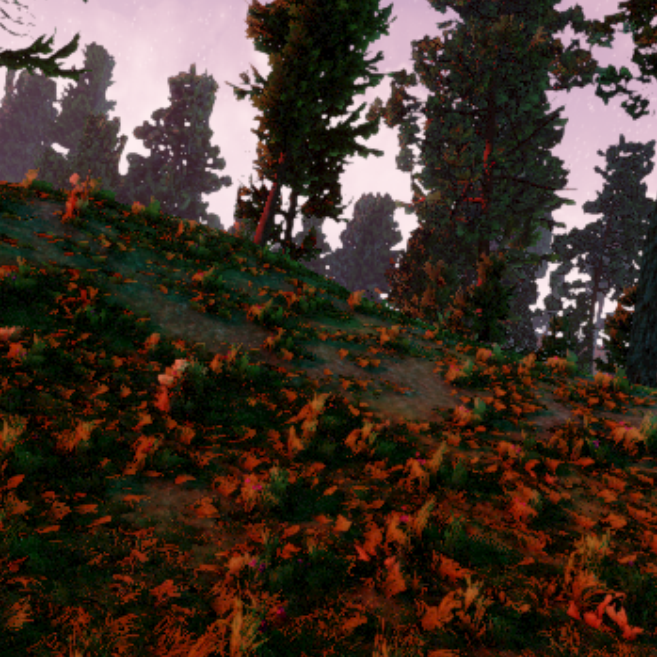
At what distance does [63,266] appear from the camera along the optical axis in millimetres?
9997

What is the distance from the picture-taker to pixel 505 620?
372 cm

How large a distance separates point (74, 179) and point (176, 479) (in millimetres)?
8327

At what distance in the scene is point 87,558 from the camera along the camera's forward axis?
12.6 ft

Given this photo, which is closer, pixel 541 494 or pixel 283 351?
pixel 541 494

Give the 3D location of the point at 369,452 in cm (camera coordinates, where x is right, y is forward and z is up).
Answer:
(47, 687, -144)

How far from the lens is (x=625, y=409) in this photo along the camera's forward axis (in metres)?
10.7

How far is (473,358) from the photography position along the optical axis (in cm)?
1259

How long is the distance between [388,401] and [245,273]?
17.4 feet

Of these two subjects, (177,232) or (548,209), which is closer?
(177,232)

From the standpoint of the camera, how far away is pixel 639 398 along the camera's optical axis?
11346 mm

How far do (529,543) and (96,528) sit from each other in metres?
3.60

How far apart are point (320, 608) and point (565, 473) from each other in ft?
15.7

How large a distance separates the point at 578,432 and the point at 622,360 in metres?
25.2

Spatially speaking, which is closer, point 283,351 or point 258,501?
point 258,501

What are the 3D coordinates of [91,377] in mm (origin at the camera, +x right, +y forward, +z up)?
(-2977, 7509, -628)

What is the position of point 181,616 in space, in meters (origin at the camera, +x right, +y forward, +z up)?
(-0.76, 3.05, -1.49)

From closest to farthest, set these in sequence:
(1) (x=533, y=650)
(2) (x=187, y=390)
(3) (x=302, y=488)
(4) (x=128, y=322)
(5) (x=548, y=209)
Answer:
1. (1) (x=533, y=650)
2. (3) (x=302, y=488)
3. (2) (x=187, y=390)
4. (4) (x=128, y=322)
5. (5) (x=548, y=209)

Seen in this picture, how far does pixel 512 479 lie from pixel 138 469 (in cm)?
407

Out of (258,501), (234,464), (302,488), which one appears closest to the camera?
(258,501)

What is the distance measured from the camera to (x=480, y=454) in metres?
7.59

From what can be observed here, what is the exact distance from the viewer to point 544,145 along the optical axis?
220 ft

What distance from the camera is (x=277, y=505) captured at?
5.31 meters
